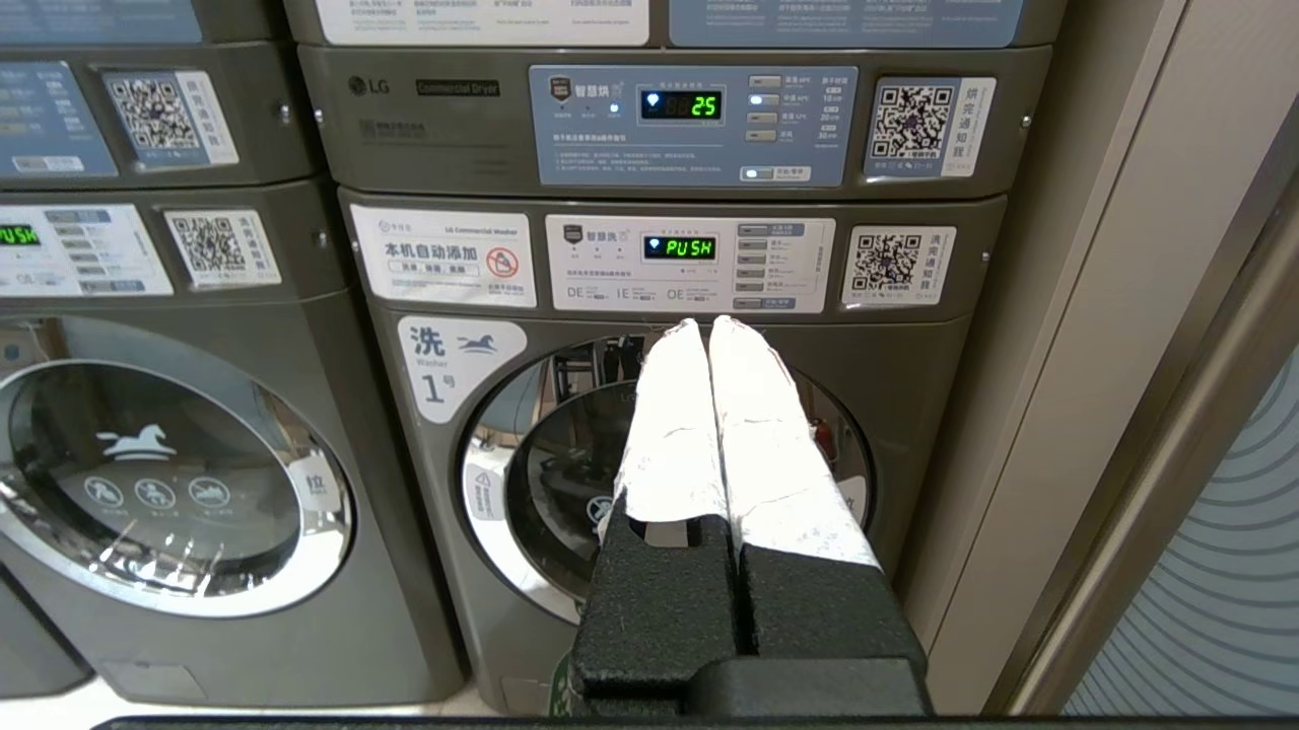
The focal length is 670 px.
> The QR code sticker doesn't move. Which way, right or left, does the QR label need to travel in the image to reach it?
[A] left [B] right
B
> In the wrist camera image, does the display need to be moved right or left to be at the QR label?
[A] right [B] left
B
> Taking the QR label as the starting point, is the QR code sticker up or down in the frame?
[A] down [B] up
B
> Determine whether the display is down or up from the QR label in the image.
[A] up [B] down
A
> With the gripper camera view in mind, would the QR label be wider than 4 centimetres?
[A] No [B] Yes
B
